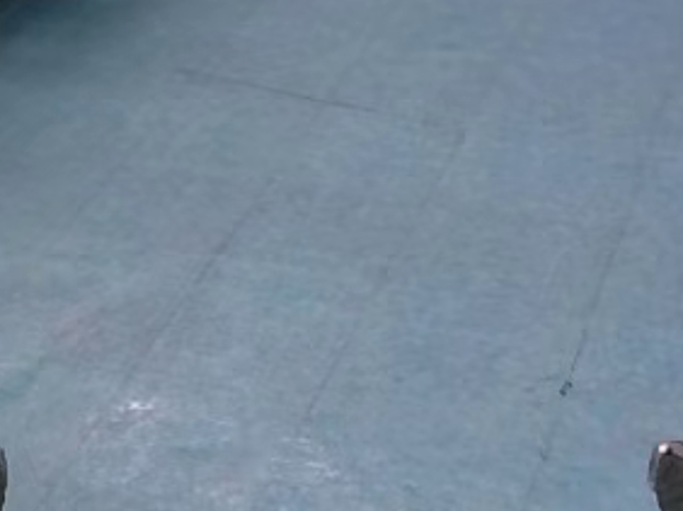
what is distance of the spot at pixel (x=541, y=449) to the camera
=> 0.152 meters.
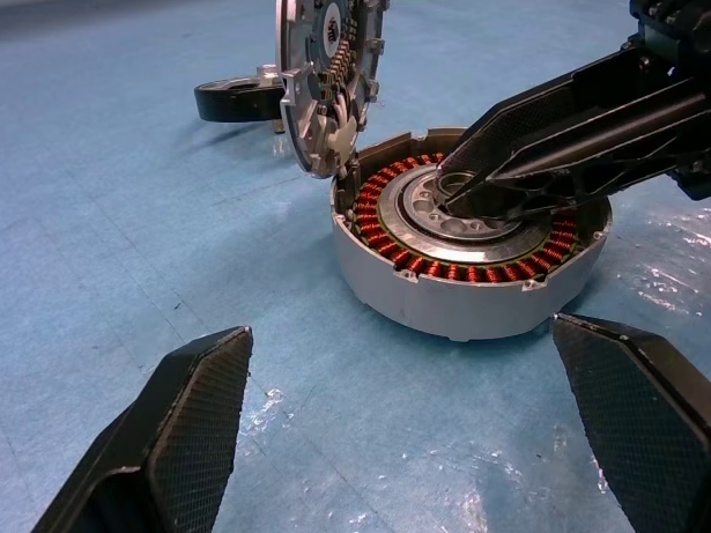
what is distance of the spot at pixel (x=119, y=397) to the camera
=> 0.131 meters.
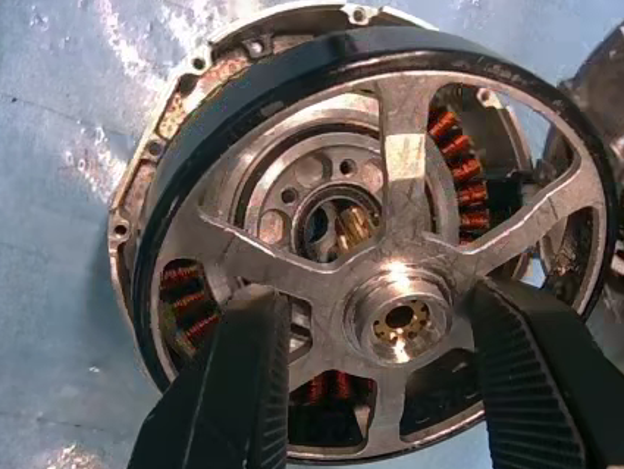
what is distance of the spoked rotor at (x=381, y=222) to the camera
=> 0.089 meters.
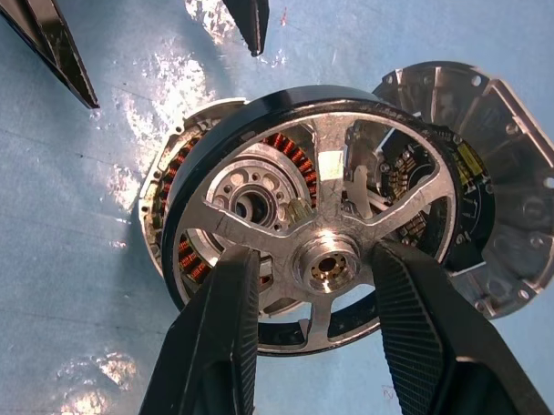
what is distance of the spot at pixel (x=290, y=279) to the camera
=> 0.097 meters.
